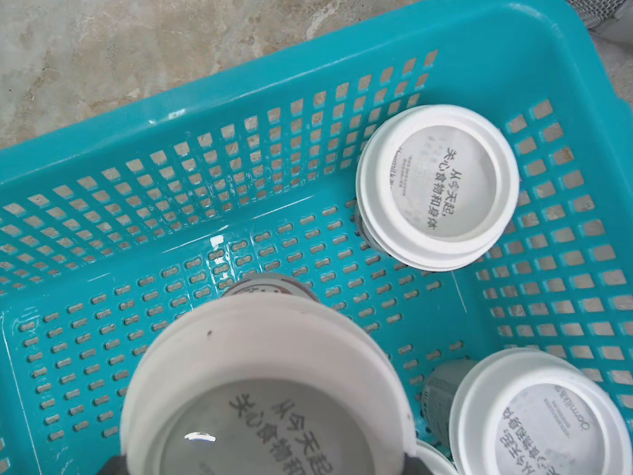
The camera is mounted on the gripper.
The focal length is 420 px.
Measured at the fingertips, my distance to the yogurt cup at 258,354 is 2.9 centimeters.
